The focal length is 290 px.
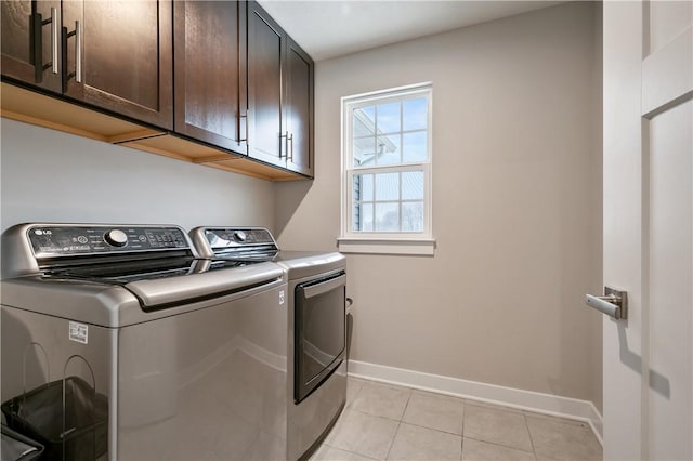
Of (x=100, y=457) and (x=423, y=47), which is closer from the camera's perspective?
(x=100, y=457)

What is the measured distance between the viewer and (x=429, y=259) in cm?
217

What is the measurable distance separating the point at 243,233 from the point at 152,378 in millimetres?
1328

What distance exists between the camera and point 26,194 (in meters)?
1.12

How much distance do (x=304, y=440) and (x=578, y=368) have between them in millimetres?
1694

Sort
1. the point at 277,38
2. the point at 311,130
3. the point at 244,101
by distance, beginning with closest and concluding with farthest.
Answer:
the point at 244,101 → the point at 277,38 → the point at 311,130

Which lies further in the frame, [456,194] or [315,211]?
[315,211]

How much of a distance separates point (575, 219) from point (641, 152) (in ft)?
4.70

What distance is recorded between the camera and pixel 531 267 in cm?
193

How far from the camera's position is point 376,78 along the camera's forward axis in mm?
2326

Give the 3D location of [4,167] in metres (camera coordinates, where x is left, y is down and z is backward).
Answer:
(1.23, -0.23, -1.06)

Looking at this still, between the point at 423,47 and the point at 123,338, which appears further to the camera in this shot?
the point at 423,47

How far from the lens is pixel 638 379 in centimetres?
62

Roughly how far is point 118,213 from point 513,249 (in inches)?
89.9

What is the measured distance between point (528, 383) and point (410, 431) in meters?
0.86

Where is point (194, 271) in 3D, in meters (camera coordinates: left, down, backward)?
(0.53, 0.14, -1.03)

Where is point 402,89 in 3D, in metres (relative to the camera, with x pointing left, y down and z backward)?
(-0.43, -1.08, -2.26)

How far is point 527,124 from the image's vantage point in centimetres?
193

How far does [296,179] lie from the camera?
2531 millimetres

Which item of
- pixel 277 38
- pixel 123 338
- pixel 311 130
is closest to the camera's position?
pixel 123 338

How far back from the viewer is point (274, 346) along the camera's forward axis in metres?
1.20

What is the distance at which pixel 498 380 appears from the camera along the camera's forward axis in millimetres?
1993

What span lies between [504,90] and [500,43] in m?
0.32
